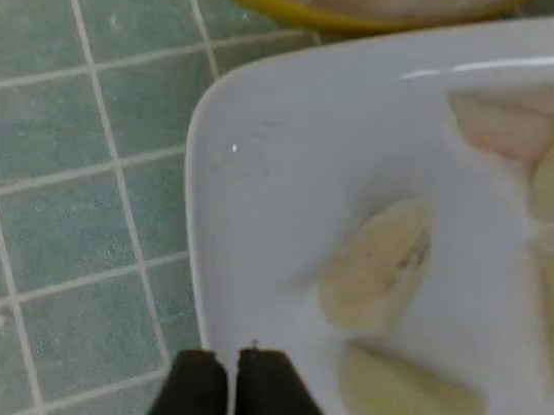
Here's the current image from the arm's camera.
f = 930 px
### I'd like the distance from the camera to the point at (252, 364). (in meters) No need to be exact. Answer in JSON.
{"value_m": 0.11}

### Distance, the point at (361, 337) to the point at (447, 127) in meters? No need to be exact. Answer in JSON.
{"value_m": 0.10}

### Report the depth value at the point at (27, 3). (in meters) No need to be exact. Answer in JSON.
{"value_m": 0.35}

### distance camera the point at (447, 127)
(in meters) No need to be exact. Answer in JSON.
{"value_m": 0.39}

